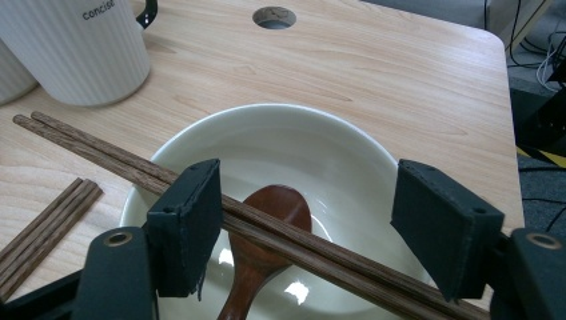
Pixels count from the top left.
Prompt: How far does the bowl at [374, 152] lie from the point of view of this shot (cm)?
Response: 13.9 centimetres

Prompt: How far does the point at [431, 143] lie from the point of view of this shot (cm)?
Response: 23.1 centimetres

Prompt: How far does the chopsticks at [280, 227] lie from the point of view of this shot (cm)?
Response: 9.3 centimetres

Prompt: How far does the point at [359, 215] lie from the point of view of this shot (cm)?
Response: 15.6 centimetres

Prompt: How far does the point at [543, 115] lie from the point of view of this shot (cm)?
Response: 106.0 centimetres

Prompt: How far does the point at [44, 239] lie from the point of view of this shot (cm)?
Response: 17.0 centimetres

